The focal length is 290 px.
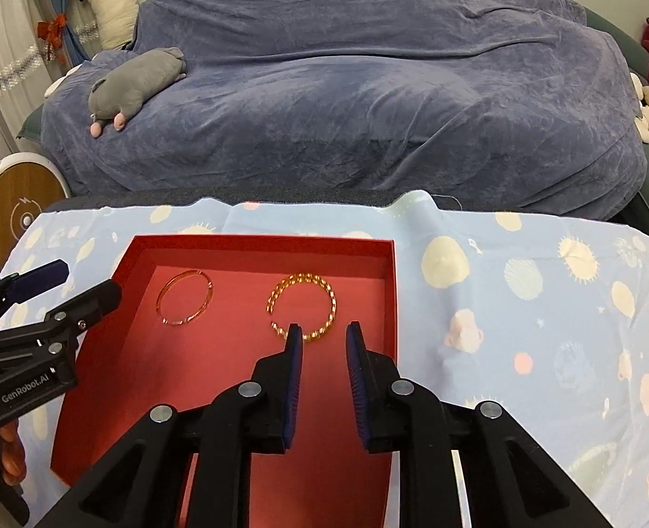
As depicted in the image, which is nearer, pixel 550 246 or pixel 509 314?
pixel 509 314

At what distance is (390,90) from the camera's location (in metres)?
0.611

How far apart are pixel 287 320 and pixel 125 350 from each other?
162 millimetres

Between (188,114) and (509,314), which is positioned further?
(188,114)

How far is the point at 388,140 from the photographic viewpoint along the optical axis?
64.5 cm

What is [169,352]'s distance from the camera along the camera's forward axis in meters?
0.219

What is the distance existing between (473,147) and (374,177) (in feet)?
0.901

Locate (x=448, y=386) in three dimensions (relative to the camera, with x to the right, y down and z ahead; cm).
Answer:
(8.4, 8.3, 17.3)

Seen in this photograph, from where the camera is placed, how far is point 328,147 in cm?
68.2

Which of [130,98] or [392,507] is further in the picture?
[130,98]

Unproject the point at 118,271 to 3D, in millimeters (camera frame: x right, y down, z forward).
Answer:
(-189, 8, 219)

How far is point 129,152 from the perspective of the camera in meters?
0.734

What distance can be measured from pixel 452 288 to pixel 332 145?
562 millimetres

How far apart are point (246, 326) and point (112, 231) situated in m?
0.267

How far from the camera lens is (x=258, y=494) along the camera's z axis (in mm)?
149

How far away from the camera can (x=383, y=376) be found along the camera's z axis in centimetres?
8.7

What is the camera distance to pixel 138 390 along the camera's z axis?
19.7 cm

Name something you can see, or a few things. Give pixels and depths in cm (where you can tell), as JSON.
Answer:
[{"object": "open gold chain-link cuff", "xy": [304, 305]}, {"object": "shallow red cardboard tray", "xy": [382, 284]}, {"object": "pale blue patterned cloth", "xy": [532, 322], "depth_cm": 20.7}]
